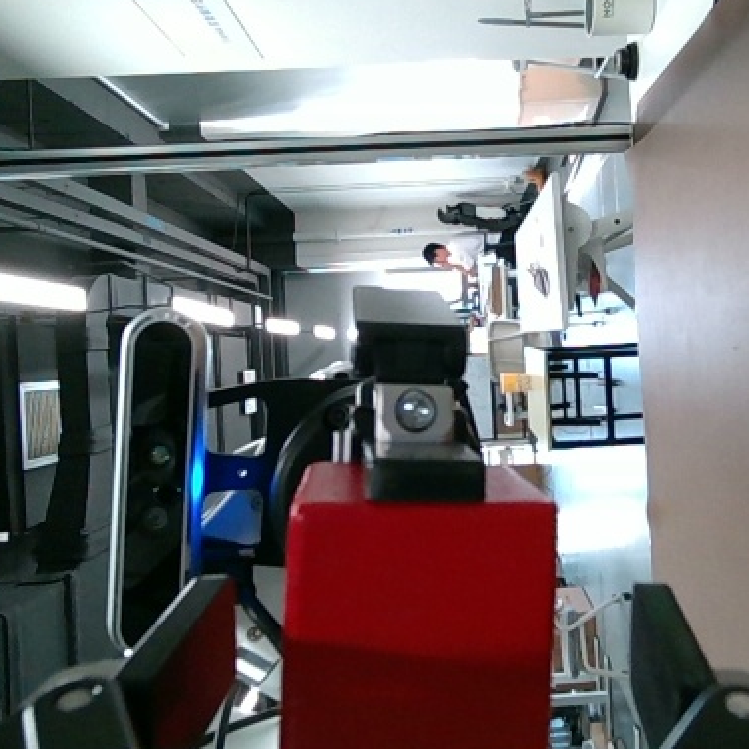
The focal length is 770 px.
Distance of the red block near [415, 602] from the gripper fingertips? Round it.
I'd put it at 1 inch.
